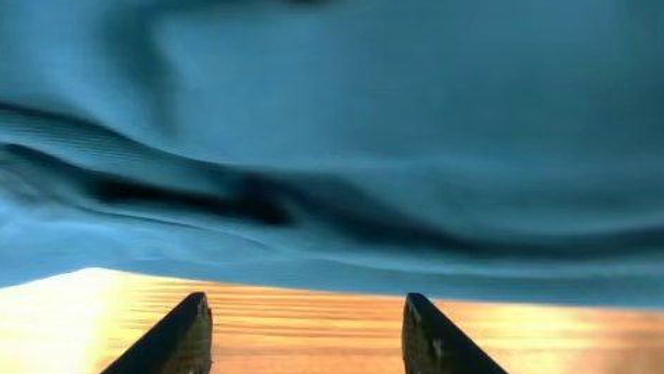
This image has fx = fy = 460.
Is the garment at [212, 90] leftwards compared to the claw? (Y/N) Y
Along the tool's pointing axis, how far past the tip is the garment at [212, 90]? 3 in
